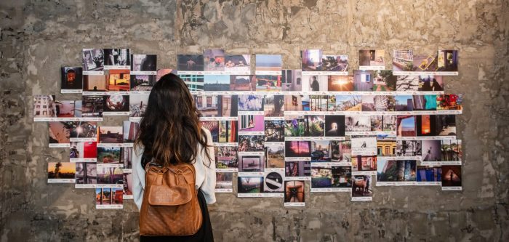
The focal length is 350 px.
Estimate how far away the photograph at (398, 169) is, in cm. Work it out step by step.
Edges: (377, 169), (416, 169)
True size ~ 34.6 cm
Size in pixels = 416 - 377 = 39 px
Distance = focal length * true size / size in pixels = 350 * 34.6 / 39 = 310.5 cm
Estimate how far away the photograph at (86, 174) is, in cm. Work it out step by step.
Edges: (86, 162), (86, 184)
True size ~ 18.8 cm
Size in pixels = 184 - 162 = 22 px
Distance = focal length * true size / size in pixels = 350 * 18.8 / 22 = 299.1 cm
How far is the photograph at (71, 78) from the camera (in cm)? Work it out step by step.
Edges: (71, 66), (71, 89)
True size ~ 19.6 cm
Size in pixels = 89 - 66 = 23 px
Distance = focal length * true size / size in pixels = 350 * 19.6 / 23 = 298.3 cm
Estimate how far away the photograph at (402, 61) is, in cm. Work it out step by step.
Edges: (402, 49), (402, 71)
True size ~ 19.4 cm
Size in pixels = 71 - 49 = 22 px
Distance = focal length * true size / size in pixels = 350 * 19.4 / 22 = 308.6 cm
